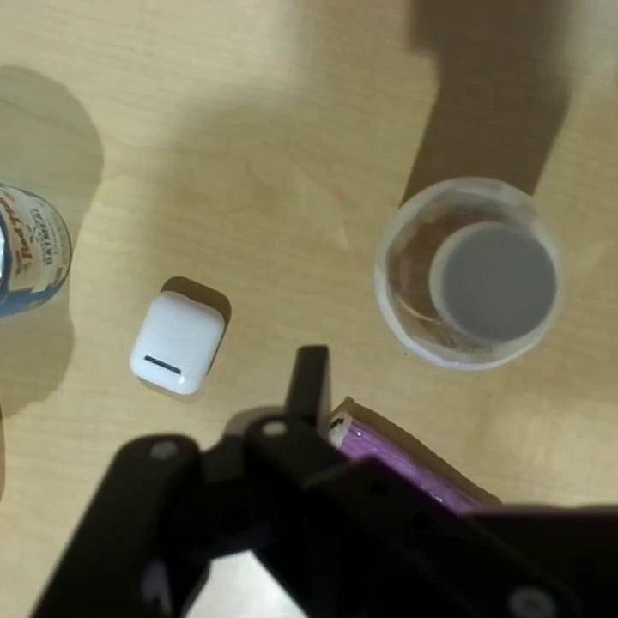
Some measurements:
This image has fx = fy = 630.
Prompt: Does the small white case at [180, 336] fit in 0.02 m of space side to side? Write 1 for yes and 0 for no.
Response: 0

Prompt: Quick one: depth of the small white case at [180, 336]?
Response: About 0.353 m from the camera.

